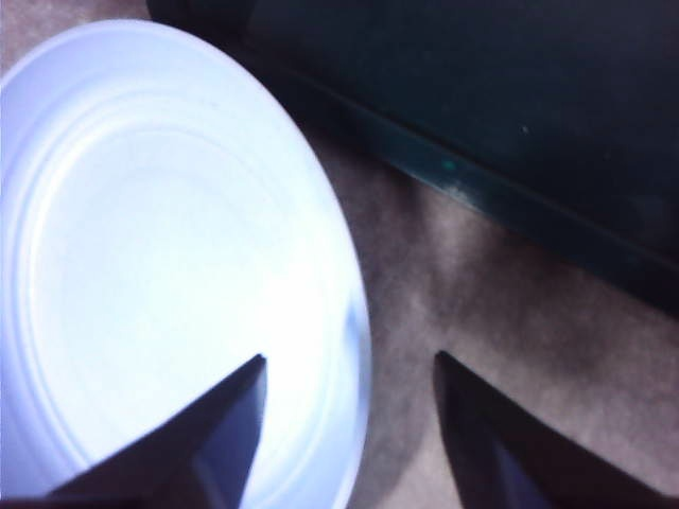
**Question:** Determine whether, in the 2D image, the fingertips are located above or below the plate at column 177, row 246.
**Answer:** below

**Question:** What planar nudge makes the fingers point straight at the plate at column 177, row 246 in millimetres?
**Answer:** left: 62, up: 12

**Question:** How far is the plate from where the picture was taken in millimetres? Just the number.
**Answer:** 172

